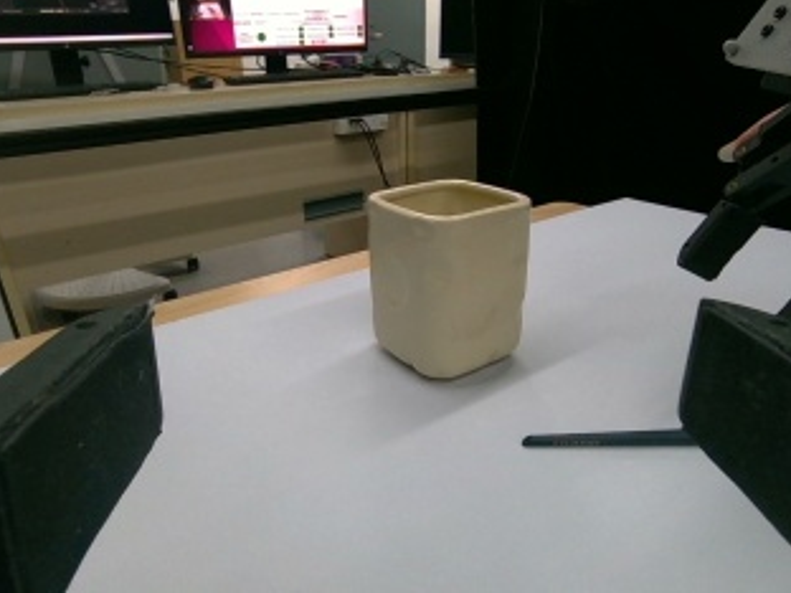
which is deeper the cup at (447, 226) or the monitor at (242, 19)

monitor

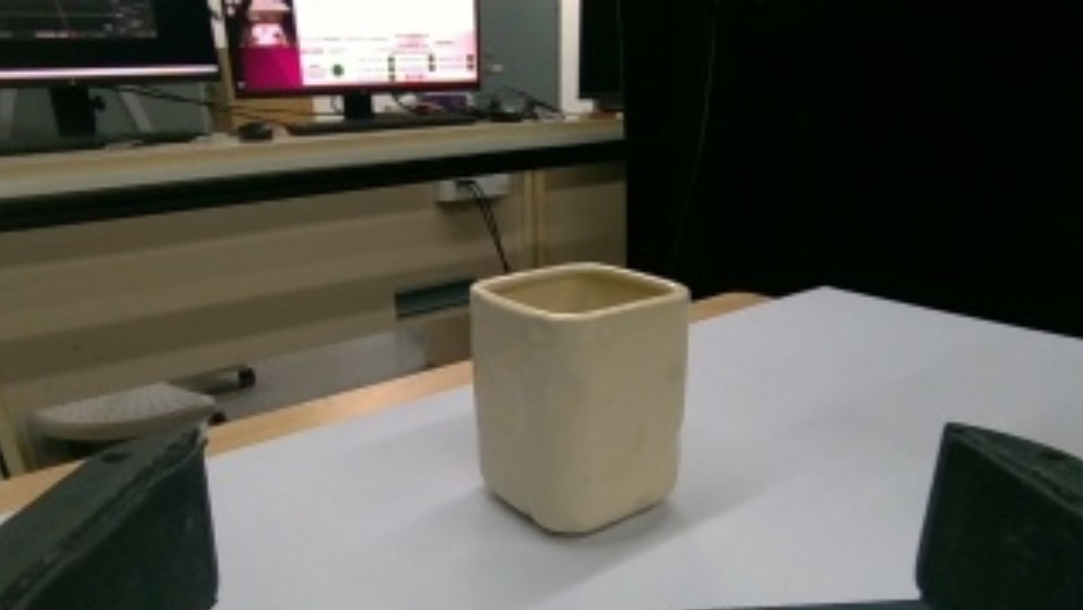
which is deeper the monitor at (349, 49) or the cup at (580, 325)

monitor

